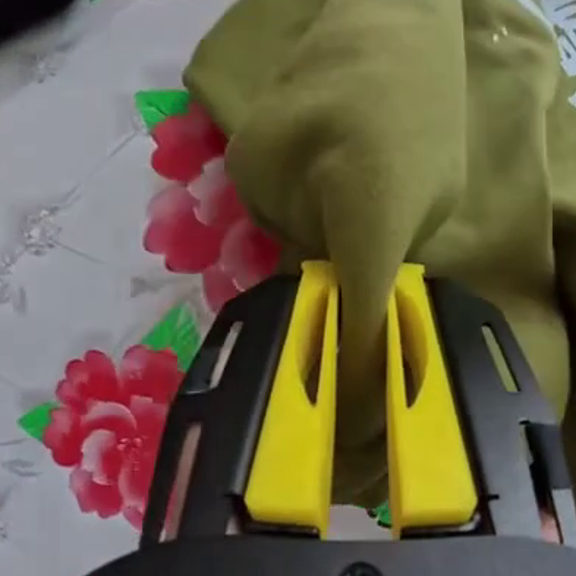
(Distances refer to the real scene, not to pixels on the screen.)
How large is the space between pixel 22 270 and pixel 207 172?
153mm

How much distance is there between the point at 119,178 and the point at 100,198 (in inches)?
0.77

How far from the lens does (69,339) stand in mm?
270

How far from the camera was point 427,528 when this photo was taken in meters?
0.061

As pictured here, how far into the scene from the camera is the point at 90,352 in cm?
26.9

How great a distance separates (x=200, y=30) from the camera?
0.949 feet

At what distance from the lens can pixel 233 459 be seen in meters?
0.072

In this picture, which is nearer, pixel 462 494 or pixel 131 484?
pixel 462 494

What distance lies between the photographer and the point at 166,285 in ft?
0.902

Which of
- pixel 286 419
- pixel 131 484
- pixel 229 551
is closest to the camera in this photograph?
pixel 229 551

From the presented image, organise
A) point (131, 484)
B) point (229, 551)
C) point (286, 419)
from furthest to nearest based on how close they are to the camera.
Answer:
1. point (131, 484)
2. point (286, 419)
3. point (229, 551)

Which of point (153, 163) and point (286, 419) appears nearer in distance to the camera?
point (286, 419)

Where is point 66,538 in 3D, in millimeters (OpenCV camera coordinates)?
(-168, 180, 251)

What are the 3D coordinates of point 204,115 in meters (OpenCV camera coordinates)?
(-0.064, -0.123, 0.283)

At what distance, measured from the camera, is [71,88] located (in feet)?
0.926

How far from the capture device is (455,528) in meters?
0.060

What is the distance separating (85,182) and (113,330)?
106 millimetres

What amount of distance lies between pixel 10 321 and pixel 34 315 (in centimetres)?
2.1

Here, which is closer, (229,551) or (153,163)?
(229,551)

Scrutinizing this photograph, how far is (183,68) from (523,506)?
1.081 feet

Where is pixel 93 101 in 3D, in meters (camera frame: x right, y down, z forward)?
(-0.154, -0.137, 0.282)

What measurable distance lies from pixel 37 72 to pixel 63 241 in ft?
0.485

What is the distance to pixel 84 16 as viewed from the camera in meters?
0.288
